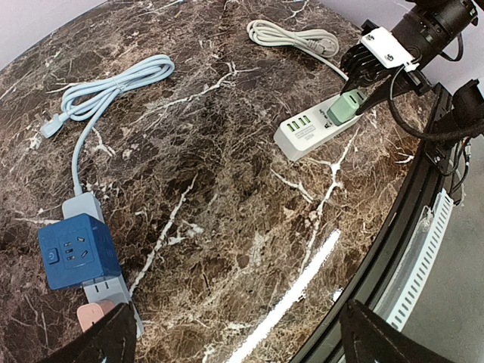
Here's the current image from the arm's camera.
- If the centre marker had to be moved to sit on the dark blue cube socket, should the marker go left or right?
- Left.
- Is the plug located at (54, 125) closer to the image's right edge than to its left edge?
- No.
